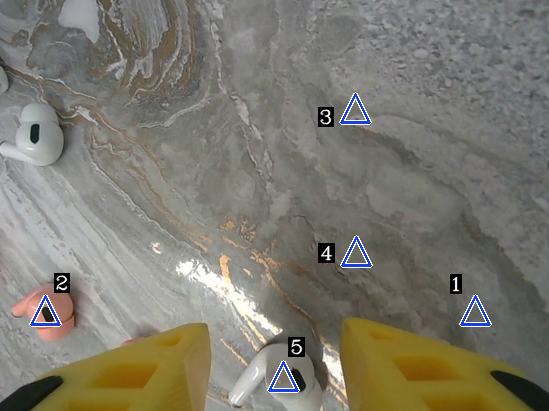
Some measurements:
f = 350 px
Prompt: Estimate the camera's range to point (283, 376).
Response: ~100mm.

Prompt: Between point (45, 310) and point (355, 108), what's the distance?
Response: ~133mm.

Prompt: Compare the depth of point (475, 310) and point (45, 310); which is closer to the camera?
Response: Point (475, 310).

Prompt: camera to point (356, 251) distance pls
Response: ~103mm.

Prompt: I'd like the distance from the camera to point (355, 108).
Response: ~99mm.

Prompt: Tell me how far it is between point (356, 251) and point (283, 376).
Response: ~41mm.

